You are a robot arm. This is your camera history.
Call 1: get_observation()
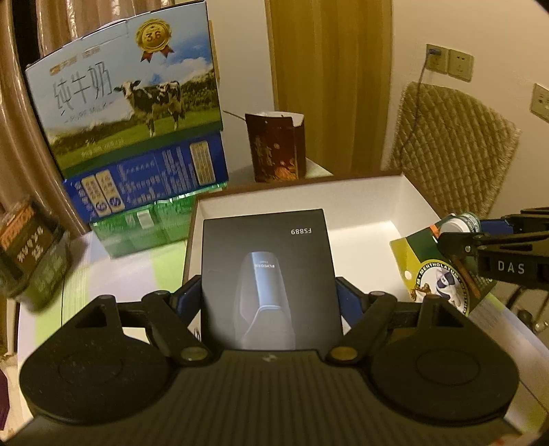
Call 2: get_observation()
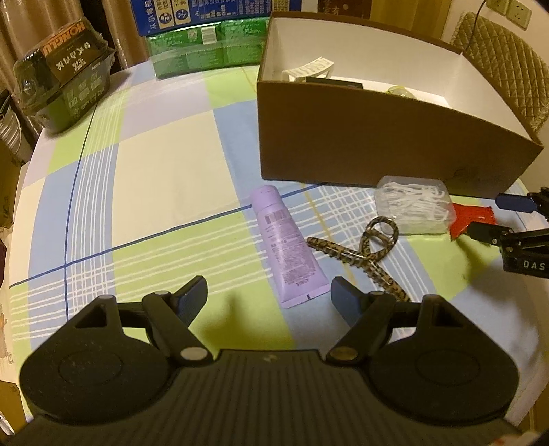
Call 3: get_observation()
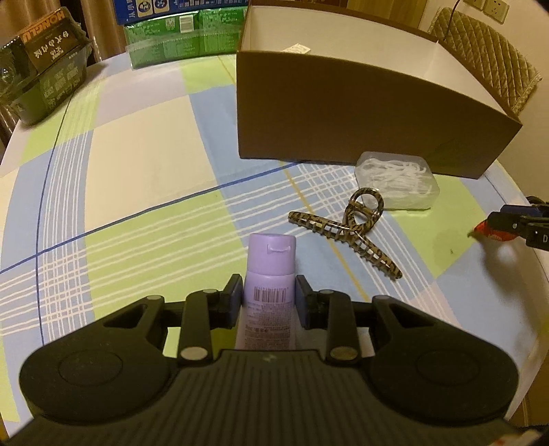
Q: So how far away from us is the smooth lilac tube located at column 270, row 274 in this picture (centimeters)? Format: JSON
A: {"value_cm": 13.5}
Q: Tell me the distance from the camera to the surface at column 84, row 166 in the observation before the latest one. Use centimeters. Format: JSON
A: {"value_cm": 29.7}
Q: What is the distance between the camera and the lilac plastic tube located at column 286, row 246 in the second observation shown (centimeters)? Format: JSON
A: {"value_cm": 22.0}
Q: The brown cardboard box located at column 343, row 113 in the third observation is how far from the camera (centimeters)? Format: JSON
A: {"value_cm": 20.9}
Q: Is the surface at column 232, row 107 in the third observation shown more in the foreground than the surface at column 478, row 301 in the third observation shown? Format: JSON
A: {"value": false}
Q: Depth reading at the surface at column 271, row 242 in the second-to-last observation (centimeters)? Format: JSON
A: {"value_cm": 22.4}
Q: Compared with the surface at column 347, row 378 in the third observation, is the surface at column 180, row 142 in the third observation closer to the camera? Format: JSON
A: {"value": false}
